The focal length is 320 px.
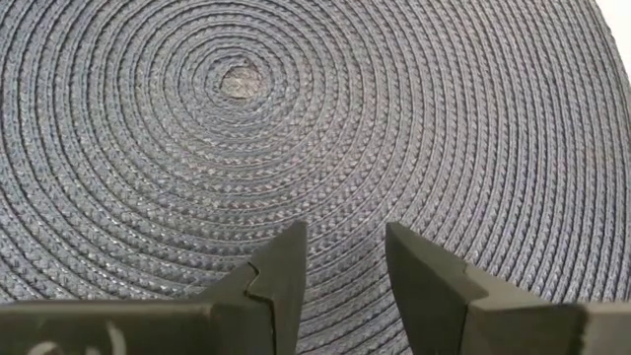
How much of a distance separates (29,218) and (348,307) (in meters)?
0.116

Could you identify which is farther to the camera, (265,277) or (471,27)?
(471,27)

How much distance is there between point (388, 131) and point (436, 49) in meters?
0.049

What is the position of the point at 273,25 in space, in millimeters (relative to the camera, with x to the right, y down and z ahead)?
(-18, -67, 139)

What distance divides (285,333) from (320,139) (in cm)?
7.9

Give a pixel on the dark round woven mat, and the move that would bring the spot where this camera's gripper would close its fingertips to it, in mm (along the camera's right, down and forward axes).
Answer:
[237, 80], offset (-43, -59, 21)

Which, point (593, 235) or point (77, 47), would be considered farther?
point (593, 235)

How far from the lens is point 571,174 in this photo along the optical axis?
0.489 ft

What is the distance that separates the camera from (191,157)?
0.121 m

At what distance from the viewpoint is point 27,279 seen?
4.11 inches

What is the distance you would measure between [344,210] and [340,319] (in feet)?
0.134

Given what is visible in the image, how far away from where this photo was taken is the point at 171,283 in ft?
0.365

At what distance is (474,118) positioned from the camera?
5.78 inches

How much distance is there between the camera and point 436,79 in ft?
0.485

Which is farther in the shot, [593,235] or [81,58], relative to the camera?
[593,235]

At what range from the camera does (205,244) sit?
0.116 metres

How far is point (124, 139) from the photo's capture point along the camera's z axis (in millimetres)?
118

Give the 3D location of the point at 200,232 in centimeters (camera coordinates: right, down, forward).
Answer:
(-4.2, 1.9, 11.6)
